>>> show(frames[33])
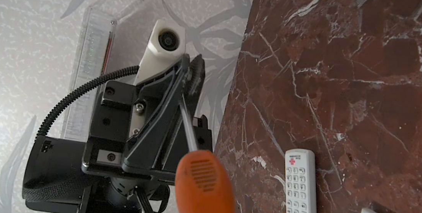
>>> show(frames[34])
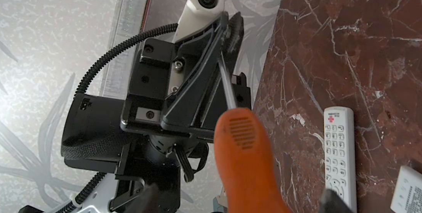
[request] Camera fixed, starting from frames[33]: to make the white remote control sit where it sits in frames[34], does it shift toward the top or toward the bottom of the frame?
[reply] toward the top
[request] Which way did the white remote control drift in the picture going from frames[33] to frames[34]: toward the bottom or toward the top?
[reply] toward the top
